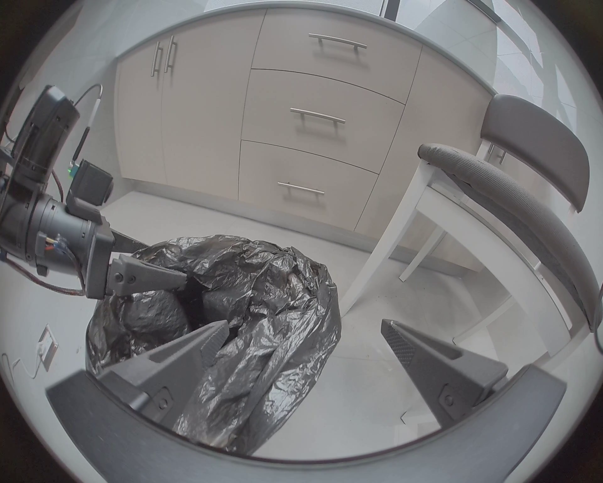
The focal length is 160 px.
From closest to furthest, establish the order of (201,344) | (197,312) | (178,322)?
(201,344) → (178,322) → (197,312)

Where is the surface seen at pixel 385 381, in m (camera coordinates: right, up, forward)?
(0.209, -0.350, 0.299)

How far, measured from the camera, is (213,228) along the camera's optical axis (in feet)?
1.979

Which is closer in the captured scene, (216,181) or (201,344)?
(201,344)

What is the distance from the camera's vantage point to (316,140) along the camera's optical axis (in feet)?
1.403

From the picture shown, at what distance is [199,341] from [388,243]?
28.8cm

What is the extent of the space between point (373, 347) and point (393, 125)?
0.618 meters

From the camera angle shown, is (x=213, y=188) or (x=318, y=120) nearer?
(x=318, y=120)

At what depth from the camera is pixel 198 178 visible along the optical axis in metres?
0.546

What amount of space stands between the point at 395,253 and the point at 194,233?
84.6 cm

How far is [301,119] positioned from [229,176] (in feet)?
1.018

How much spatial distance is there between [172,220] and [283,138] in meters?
0.560

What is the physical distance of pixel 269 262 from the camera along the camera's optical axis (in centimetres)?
19.7

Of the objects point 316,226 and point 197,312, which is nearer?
point 197,312

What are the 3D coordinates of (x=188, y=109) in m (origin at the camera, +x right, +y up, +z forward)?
(-0.390, 0.450, 0.386)

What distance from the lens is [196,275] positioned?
181mm

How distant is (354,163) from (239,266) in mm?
437

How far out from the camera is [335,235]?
2.227 feet

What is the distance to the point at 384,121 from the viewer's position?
1.182 ft

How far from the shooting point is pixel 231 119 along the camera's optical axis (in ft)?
1.342

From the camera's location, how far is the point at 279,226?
2.292 ft

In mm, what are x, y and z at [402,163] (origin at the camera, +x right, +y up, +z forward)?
(307, 239, 420)

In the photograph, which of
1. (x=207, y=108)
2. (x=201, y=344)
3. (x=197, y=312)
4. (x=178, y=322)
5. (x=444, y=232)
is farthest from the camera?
(x=444, y=232)
